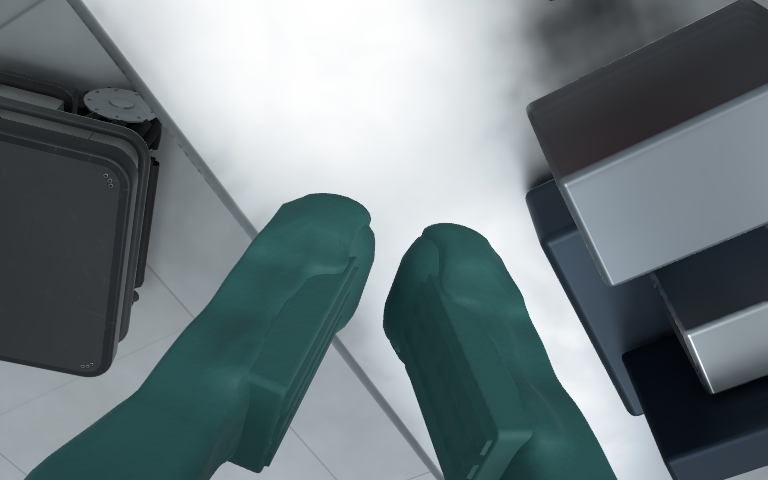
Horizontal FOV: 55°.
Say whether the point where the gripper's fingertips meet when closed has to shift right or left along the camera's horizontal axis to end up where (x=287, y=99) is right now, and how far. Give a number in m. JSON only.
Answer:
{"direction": "left", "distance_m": 0.045}

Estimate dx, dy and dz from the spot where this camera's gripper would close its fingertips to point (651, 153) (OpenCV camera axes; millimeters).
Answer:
(85, -31, 108)

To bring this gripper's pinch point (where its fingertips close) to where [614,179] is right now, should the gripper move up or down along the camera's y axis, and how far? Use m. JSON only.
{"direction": "up", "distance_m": 0.023}

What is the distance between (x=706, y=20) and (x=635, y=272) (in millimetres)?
98

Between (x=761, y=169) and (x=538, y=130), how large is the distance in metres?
0.076

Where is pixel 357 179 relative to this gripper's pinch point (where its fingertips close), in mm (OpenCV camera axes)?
(-13, -34, 246)

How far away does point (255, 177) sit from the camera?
36.8 centimetres

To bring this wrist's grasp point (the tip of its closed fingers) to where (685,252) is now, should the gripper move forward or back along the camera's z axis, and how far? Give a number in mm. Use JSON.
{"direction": "forward", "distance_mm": 129}

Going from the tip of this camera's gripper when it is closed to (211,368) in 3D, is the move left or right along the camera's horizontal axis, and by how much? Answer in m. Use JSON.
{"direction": "left", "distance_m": 0.019}

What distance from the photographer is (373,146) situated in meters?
0.359

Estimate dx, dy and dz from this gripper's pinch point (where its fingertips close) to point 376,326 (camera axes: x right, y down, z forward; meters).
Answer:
(-0.004, 0.046, 0.297)

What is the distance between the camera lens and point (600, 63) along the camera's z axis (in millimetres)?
337

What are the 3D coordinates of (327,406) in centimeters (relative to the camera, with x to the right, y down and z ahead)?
(-11.8, 34.7, 153.3)

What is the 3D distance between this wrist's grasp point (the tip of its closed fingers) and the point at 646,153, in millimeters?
140

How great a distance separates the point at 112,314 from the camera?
1091 millimetres

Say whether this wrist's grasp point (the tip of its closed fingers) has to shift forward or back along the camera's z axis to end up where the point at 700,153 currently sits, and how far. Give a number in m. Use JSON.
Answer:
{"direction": "forward", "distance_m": 0.109}

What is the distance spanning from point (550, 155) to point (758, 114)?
65mm

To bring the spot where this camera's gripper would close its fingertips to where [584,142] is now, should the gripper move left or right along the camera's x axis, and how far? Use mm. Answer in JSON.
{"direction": "right", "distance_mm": 68}

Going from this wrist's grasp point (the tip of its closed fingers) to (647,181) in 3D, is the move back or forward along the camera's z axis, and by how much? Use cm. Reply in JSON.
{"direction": "forward", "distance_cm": 11.4}

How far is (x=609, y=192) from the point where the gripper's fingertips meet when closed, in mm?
139
